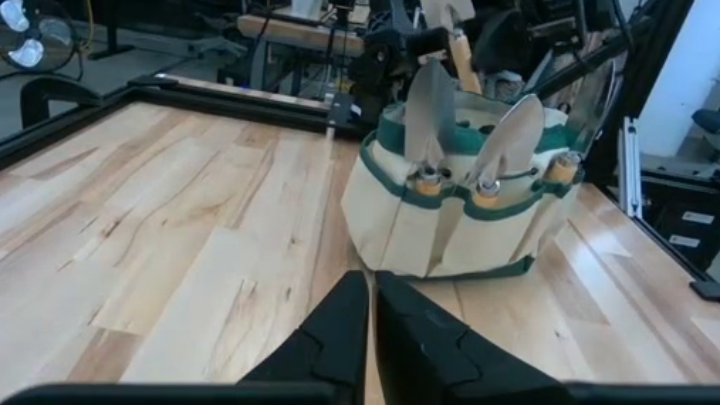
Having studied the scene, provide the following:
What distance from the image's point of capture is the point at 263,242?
1.423 feet

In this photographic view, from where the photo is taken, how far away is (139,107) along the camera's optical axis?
725 millimetres

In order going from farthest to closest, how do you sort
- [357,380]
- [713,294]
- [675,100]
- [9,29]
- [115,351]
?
[675,100] → [9,29] → [713,294] → [115,351] → [357,380]

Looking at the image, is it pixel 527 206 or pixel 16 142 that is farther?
pixel 16 142

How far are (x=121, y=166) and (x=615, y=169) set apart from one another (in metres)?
0.724

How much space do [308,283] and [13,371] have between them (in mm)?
212

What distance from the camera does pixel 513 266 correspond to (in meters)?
0.444

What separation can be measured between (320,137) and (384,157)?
40.9 centimetres

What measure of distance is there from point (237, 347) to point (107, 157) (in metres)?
0.356

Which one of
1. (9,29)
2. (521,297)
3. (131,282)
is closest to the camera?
(131,282)

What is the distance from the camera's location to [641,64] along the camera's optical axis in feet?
2.256

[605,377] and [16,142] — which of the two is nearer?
[605,377]

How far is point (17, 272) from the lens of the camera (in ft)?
1.086

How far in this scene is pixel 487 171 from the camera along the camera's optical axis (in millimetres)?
338

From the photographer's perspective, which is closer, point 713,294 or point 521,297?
point 521,297

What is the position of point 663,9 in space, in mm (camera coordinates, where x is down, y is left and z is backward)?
(-260, -408, -650)

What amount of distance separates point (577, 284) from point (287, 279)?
0.966 ft

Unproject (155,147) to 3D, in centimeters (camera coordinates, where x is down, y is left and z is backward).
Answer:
(-7.3, 27.1, -59.2)

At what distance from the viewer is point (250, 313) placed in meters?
0.341

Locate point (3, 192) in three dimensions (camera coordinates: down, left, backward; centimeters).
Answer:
(-1.0, 34.8, -42.3)

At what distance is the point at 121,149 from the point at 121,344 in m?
0.349

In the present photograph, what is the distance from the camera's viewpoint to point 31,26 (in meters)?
3.241

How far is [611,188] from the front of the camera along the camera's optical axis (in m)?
0.769
